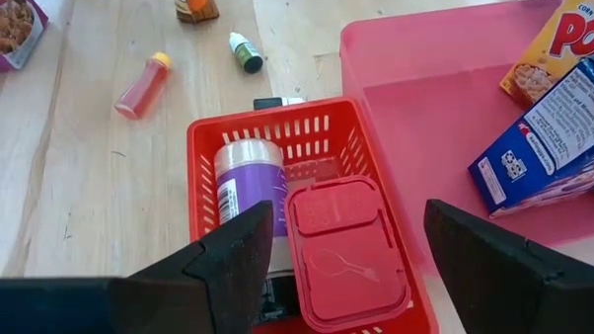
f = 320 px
gripper-frame in-plane end effector move to the red bottle = Left 6.5 inches, up 0.2 inches.
gripper line to the pink tray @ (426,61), vertical (wrist cam) = Up 1.4 inches.
approach-axis distance from fingertips to the red bottle = 6.6 inches.
forward fingertip travel left to the red basket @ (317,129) = 4.9 inches.
lateral move to align with the purple-labelled jar = Left 2.1 inches.
lateral correction for the pink tray = Right 3.5 inches.
the red basket L/R of the gripper = Left.
fingertip approach distance the pink tray = 8.1 inches.
